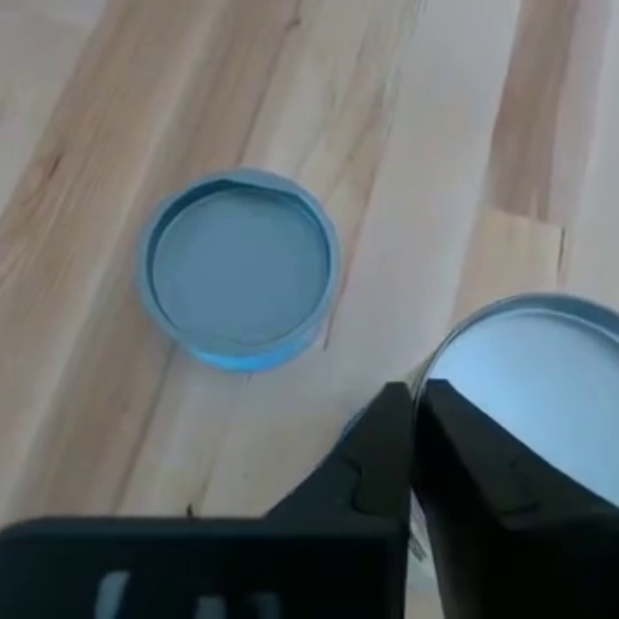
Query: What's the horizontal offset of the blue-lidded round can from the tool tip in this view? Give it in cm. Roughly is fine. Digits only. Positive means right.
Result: -5
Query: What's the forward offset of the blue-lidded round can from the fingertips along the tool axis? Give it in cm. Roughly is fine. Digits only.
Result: 9
